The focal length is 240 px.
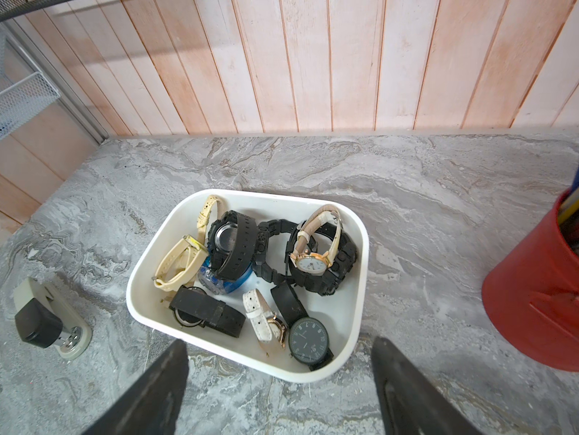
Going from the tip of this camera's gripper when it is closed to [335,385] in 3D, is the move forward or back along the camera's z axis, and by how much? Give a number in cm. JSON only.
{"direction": "forward", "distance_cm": 13.8}

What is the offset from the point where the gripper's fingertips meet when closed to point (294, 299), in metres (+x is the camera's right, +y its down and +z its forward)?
(0.007, 0.030, 0.159)

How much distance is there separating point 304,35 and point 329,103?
0.352 ft

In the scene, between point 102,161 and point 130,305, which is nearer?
point 130,305

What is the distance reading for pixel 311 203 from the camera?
11.04 inches

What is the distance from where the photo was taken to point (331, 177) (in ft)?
1.286

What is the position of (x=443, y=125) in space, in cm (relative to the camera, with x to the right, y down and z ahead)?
(25.0, -13.9, 40.1)

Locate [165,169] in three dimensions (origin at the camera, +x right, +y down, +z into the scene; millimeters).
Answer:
(-264, -95, 506)

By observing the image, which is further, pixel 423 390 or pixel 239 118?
pixel 239 118

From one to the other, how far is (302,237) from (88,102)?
0.675 metres

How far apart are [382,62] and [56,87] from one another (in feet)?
2.251

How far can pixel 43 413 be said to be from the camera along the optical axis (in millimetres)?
272

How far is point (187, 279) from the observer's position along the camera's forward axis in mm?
276

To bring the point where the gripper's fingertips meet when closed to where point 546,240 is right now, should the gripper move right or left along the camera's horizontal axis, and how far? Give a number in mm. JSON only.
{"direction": "right", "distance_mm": 173}

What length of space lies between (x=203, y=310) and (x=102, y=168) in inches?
20.19

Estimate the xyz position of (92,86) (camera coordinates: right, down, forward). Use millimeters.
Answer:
(-457, -283, 544)

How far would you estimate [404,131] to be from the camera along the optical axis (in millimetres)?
418

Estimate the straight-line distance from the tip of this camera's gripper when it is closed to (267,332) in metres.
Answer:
0.138

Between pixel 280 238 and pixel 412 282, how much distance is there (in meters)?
0.160

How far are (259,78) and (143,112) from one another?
31.4cm

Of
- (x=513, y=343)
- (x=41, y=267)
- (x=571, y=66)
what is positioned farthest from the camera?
(x=41, y=267)

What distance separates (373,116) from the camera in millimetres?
425

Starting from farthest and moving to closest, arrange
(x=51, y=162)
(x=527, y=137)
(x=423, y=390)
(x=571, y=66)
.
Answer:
1. (x=51, y=162)
2. (x=527, y=137)
3. (x=571, y=66)
4. (x=423, y=390)

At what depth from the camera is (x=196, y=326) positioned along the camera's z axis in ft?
0.909

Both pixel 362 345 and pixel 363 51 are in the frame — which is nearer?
pixel 362 345

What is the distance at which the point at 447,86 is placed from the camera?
36.1 cm

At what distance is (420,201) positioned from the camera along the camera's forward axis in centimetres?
33.0
